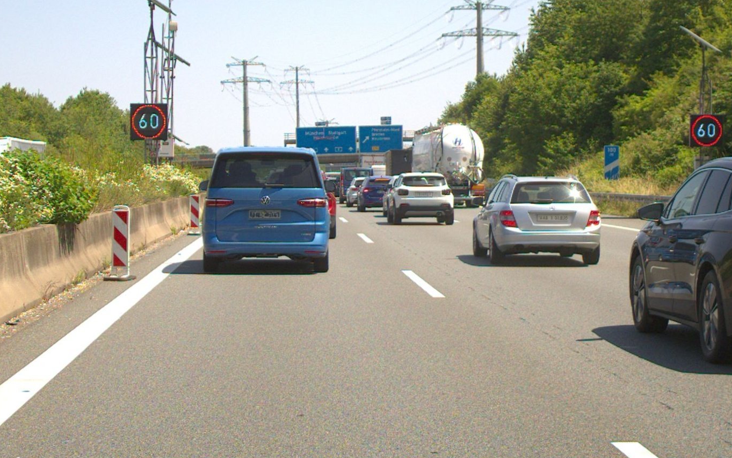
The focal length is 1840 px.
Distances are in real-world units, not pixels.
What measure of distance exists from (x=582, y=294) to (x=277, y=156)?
19.4 feet

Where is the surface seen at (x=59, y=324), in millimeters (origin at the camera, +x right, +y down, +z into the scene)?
(-2945, 912, 17635)

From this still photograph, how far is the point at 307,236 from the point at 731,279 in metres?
12.9

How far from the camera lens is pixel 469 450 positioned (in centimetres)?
995

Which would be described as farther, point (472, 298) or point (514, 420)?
point (472, 298)

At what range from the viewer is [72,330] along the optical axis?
17.1 m

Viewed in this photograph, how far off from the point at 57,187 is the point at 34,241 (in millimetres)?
3505

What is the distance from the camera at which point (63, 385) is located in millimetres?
12835

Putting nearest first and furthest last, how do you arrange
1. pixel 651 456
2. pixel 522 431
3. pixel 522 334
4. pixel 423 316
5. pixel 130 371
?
pixel 651 456, pixel 522 431, pixel 130 371, pixel 522 334, pixel 423 316

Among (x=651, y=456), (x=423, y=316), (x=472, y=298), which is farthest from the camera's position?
(x=472, y=298)

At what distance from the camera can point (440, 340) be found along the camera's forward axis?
53.6 feet

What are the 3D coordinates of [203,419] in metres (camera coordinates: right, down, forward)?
(-0.98, 1.14, 11.12)

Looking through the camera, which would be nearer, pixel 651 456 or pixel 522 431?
pixel 651 456

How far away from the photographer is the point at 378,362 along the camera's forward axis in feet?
47.5

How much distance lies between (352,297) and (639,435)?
1127 cm

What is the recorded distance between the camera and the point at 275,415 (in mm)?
11297

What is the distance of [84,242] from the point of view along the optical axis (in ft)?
81.9

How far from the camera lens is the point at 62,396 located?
39.9 ft

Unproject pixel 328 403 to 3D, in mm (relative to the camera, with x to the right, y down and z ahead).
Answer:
(-244, 1118, 11925)

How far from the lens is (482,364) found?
1443 centimetres

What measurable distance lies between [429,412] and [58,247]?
11390mm

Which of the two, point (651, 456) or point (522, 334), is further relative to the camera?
point (522, 334)

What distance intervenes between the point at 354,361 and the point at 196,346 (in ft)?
5.58
